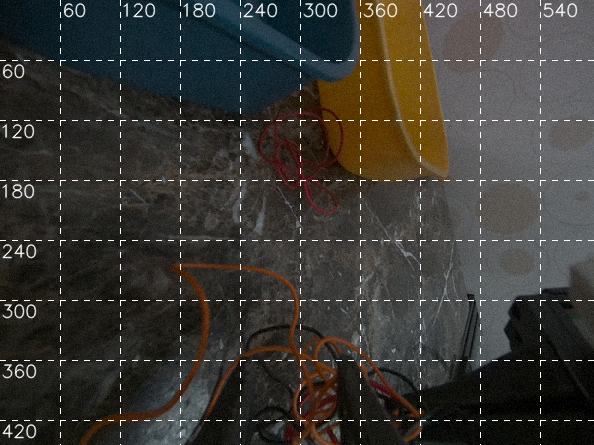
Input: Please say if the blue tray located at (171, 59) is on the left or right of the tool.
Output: left
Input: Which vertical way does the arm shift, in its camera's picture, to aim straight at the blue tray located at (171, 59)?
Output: up
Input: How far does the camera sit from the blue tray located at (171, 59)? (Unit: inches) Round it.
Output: 3
